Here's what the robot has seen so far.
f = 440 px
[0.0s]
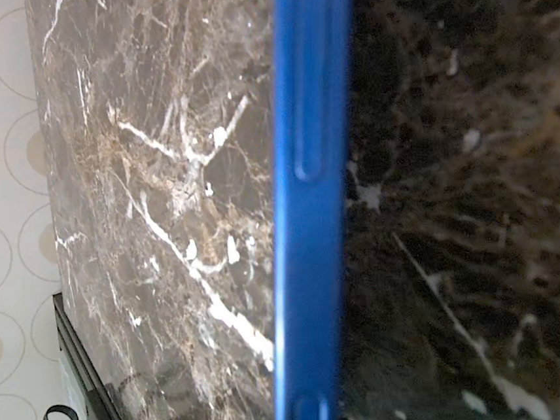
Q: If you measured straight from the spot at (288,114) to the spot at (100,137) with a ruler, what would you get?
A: 0.270m
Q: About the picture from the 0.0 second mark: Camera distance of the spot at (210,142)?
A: 0.165m
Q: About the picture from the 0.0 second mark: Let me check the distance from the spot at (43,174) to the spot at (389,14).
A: 0.586m
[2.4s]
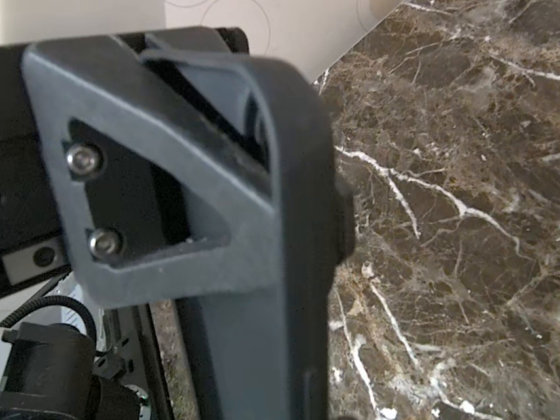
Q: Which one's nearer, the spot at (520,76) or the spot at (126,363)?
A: the spot at (520,76)
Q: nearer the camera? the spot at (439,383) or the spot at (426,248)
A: the spot at (439,383)
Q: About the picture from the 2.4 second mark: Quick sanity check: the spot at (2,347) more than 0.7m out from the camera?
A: no
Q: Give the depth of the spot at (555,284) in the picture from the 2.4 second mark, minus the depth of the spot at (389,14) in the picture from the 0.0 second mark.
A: 0.230m
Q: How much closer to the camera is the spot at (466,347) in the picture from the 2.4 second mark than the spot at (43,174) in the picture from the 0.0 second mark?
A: 0.249m
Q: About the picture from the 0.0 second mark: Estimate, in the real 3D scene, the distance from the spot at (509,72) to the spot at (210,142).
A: 0.114m
